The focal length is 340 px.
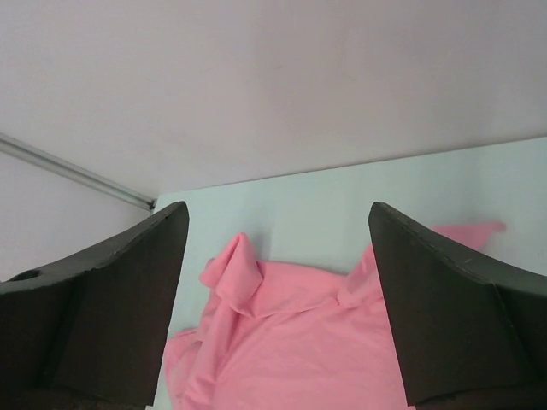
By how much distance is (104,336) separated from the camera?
0.084 meters

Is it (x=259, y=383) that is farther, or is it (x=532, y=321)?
(x=259, y=383)

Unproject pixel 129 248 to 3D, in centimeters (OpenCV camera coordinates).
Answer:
(-4.2, 1.1, 9.3)

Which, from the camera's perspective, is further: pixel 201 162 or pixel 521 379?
pixel 201 162

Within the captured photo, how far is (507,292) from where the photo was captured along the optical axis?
0.063 meters

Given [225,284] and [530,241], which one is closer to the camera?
[530,241]

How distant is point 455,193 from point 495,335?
1.330 ft

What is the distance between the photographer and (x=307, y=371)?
1.412ft

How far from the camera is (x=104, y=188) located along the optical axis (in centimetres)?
66.4

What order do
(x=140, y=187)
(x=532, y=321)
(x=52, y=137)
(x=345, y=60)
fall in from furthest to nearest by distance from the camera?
(x=140, y=187), (x=52, y=137), (x=345, y=60), (x=532, y=321)

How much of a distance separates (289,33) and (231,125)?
0.531 ft

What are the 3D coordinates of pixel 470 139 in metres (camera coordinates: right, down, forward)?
(0.221, -0.078, 0.379)

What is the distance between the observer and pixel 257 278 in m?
0.541

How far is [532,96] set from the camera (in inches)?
12.01

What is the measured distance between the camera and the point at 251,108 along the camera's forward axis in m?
0.380

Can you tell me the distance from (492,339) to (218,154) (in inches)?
18.06

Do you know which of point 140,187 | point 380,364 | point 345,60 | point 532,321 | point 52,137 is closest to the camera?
point 532,321

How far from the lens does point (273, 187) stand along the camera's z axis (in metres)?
0.631

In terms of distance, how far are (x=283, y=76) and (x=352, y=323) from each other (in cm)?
30.6

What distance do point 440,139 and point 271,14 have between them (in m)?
0.241

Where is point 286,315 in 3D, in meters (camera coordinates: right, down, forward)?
(0.014, 0.159, 0.492)

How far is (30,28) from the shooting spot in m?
0.323

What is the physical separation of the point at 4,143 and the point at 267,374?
576mm
